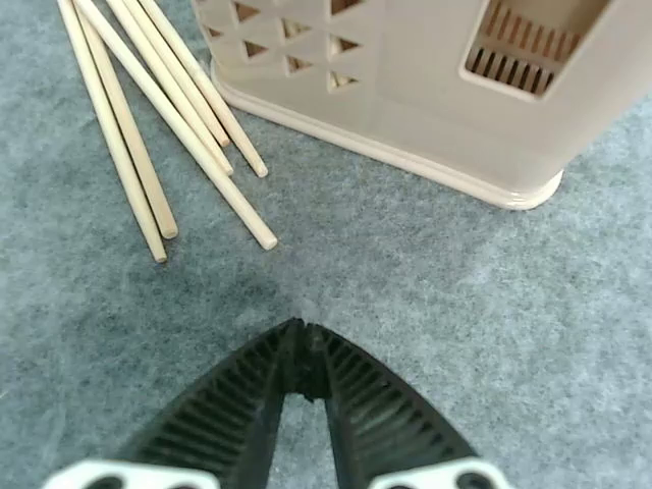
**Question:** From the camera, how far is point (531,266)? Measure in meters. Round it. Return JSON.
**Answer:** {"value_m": 0.17}

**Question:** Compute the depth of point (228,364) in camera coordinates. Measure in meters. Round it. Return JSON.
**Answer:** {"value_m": 0.11}

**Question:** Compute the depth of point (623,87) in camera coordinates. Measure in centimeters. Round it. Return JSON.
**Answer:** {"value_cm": 11}

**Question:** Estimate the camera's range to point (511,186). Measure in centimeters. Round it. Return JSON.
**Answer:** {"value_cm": 17}

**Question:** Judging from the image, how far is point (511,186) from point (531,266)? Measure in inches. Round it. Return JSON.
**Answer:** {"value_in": 1}

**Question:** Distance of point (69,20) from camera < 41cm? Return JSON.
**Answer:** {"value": true}

